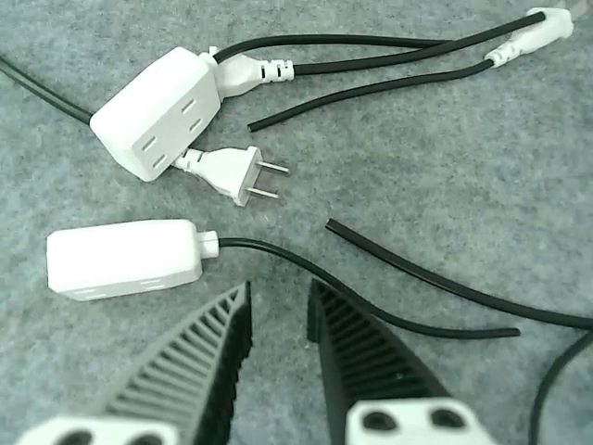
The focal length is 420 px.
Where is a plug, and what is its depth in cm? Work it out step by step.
Position in the image: (232, 171)
Edge pixels: (219, 191), (244, 150)
Apparent size = sqrt((244 - 219)^2 + (191 - 150)^2) = 48 px
Actual size ≈ 2.1 cm
Distance from the camera = focal length * actual size / apparent size = 420 * 2.1 / 48 = 18.4 cm
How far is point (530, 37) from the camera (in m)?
0.217
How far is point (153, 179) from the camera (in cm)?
17.5
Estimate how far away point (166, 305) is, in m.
0.169
